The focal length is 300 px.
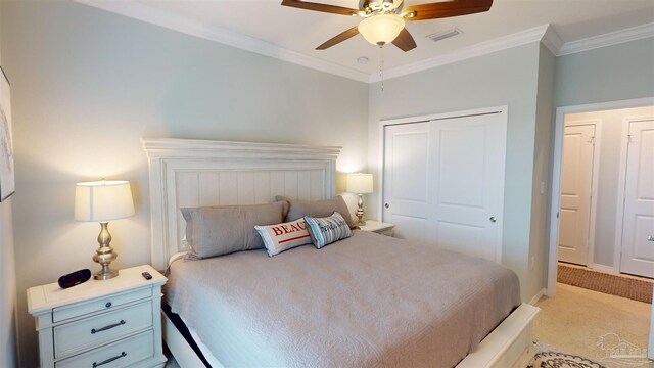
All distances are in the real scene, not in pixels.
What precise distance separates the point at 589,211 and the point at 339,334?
4.54m

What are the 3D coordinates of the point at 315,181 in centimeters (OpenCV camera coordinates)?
(-13, -3, 335)

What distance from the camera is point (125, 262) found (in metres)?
2.25

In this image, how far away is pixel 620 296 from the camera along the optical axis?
3.19 meters

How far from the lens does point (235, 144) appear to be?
261cm

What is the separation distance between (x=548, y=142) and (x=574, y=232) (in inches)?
80.6

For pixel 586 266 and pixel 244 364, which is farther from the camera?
pixel 586 266

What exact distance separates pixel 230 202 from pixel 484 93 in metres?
2.68

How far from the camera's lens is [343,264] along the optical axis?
205 cm

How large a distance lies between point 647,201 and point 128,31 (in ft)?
18.6

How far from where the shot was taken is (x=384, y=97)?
3.88 meters

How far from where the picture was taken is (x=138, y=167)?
90.2 inches

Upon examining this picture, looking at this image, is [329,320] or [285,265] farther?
[285,265]

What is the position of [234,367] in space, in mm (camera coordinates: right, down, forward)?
(-407, 807, 1331)

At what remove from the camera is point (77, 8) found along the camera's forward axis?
2.02 meters

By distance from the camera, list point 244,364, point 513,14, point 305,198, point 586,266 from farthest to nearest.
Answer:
point 586,266, point 305,198, point 513,14, point 244,364

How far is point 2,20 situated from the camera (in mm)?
1789

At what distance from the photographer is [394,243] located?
255cm

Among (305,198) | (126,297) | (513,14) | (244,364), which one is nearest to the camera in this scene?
(244,364)

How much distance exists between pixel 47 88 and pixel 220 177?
1.23 m

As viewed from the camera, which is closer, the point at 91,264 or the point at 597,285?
the point at 91,264

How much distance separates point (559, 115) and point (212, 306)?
3.54 m

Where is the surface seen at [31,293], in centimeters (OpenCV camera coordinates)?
(-171, 64, 175)
